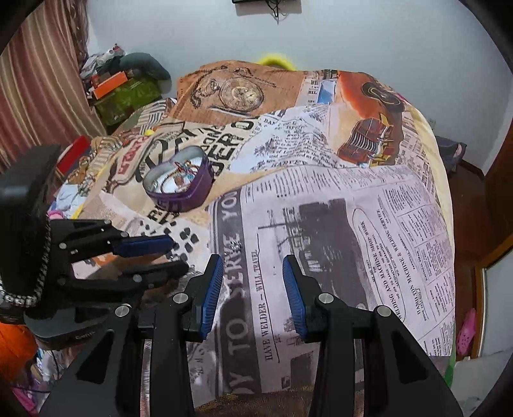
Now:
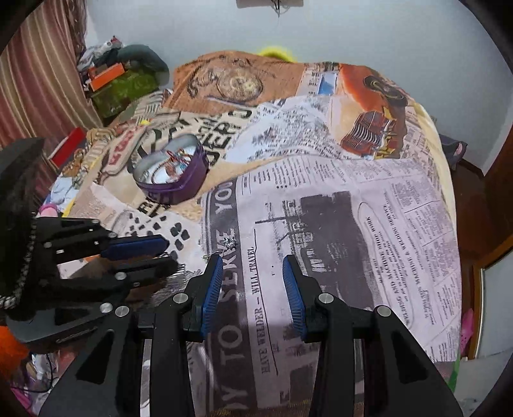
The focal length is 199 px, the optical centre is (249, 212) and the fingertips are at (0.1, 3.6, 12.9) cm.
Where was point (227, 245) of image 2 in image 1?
[233, 248]
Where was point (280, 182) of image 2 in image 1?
[280, 191]
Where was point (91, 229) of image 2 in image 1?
[103, 230]
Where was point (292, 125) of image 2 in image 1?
[291, 136]
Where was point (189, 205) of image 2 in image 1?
[197, 212]
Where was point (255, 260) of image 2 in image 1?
[258, 262]
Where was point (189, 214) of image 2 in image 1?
[197, 219]
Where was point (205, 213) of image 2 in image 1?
[213, 220]
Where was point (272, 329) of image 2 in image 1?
[274, 322]
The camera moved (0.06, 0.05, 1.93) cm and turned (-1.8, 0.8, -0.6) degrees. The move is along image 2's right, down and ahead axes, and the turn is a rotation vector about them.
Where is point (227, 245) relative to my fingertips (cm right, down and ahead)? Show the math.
Match in image 1: (233, 248)
Lens distortion: small
With the camera's turn undone = (233, 248) rotated by (1.8, -0.8, 0.6) degrees = (230, 241)
Parallax in y = 241 - 245 = -4 px, too small to triangulate
Depth ≈ 15.8 cm
Right of the camera = (x - centre x) × depth / focal length = (227 - 249) × 15.8 / 199 = -1.7 cm
Down from the camera = (y - centre y) × depth / focal length = (245 - 212) × 15.8 / 199 = 2.6 cm
Offset = (right, down, depth) - fingertips = (-1.7, 2.6, 15.8) - (0.1, 3.6, 12.9) = (-1.8, -1.0, 2.9) cm
If I closed now, would that point be between the fingertips? no
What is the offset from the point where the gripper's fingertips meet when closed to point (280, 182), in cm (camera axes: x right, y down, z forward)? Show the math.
Match in image 1: (280, 191)
Lens distortion: small
With the camera's turn undone = (280, 191) rotated by (1.8, -0.8, 0.6) degrees = (278, 185)
Parallax in y = 185 - 182 = 3 px, too small to triangulate
Depth ≈ 18.4 cm
Right of the camera = (x - centre x) × depth / focal length = (280 - 249) × 18.4 / 199 = 2.9 cm
Down from the camera = (y - centre y) × depth / focal length = (182 - 212) × 18.4 / 199 = -2.8 cm
Offset = (right, down, depth) - fingertips = (2.9, -2.8, 18.4) - (0.1, 3.6, 12.9) = (2.8, -6.4, 5.5) cm
If I closed now, would that point be between the fingertips? no
